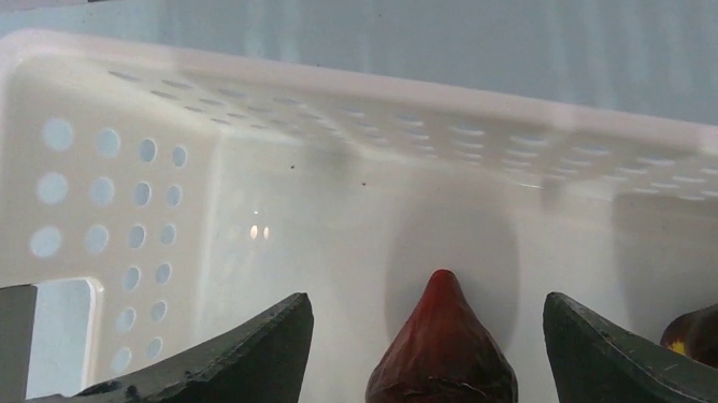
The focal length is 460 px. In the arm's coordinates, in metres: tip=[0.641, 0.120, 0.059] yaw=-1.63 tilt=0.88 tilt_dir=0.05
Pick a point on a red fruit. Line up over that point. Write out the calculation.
Red fruit: at (442, 399)
Spot straight below the gripper: (432, 297)
Error right in the image ~ 0.006 m
Error up in the image ~ -0.027 m
Image right, in the arm's axes = (cos(yaw), sin(yaw)) = (cos(-1.63), sin(-1.63)) = (-0.059, -0.998)
Image up, in the arm's axes = (-sin(yaw), cos(yaw)) = (0.998, -0.059)
Move = error right * image right + error up * image up = 0.006 * (-0.059, -0.998) + (-0.027) * (0.998, -0.059) = (-0.027, -0.004) m
Goal = tip + move = (0.641, 0.120) + (-0.027, -0.004) = (0.614, 0.116) m
Distance to move = sqrt((-0.027)**2 + (-0.004)**2) = 0.027 m
Lined up already (within 0.02 m)? 0.027 >= 0.02, so no
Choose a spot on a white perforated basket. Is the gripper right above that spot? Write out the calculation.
White perforated basket: at (207, 181)
Spot straight below the gripper: (432, 297)
Error right in the image ~ -0.094 m
Error up in the image ~ 0.046 m
Image right, in the arm's axes = (cos(yaw), sin(yaw)) = (cos(-1.63), sin(-1.63)) = (-0.059, -0.998)
Image up, in the arm's axes = (-sin(yaw), cos(yaw)) = (0.998, -0.059)
Move = error right * image right + error up * image up = -0.094 * (-0.059, -0.998) + 0.046 * (0.998, -0.059) = (0.051, 0.091) m
Goal = tip + move = (0.641, 0.120) + (0.051, 0.091) = (0.692, 0.211) m
Distance to move = sqrt(0.051**2 + 0.091**2) = 0.104 m
Lined up (within 0.02 m)? 0.104 >= 0.02, so no
